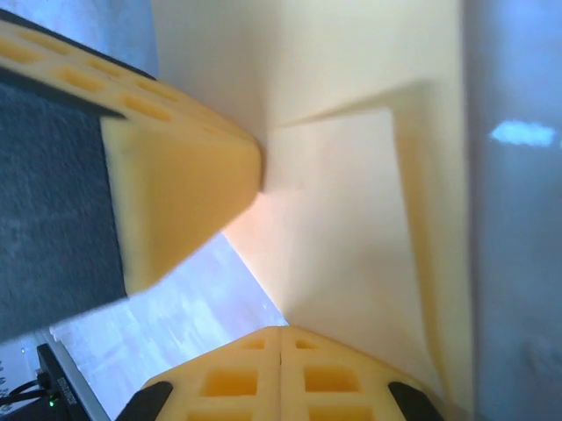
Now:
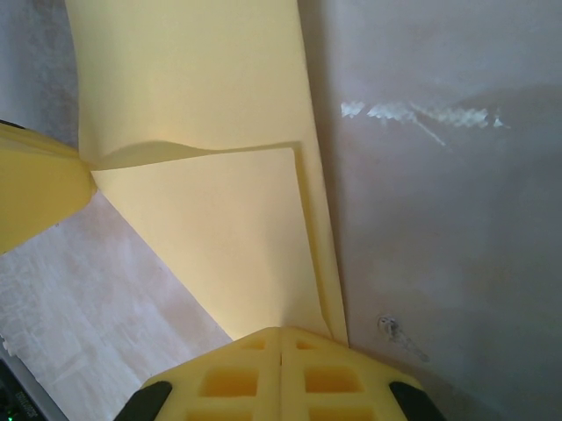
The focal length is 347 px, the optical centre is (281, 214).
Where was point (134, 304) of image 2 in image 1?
[184, 301]
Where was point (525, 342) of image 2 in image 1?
out of view
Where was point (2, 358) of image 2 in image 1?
[47, 343]
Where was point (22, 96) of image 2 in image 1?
hidden
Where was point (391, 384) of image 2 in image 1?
on the gripper
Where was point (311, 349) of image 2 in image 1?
on the gripper
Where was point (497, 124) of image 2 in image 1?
out of view
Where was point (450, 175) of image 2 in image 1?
out of view
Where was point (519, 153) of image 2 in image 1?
out of view
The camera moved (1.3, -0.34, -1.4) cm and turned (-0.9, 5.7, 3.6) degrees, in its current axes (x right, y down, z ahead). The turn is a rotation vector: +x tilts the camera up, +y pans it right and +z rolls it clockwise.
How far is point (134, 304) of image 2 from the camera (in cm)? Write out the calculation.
In image 1: (184, 301)
Lens distortion: small
Without the rotation = (184, 301) rotated by (0.9, -5.7, -3.6) degrees = (152, 305)
Disparity in x = 152 − 134 = 18 px
Pixels from centre = 152 − 281 = -129 px
Depth = (focal length × move right − pixels from centre × move ahead) / disparity = (347 × 1.3 − (-129) × (-1.4)) / 18 = (451.1 − 180.6) / 18 = 270.5 / 18 = 15.0 cm
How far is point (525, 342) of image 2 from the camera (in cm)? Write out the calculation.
In image 1: out of view, so can't triangulate
Depth ≈ 5.9 cm
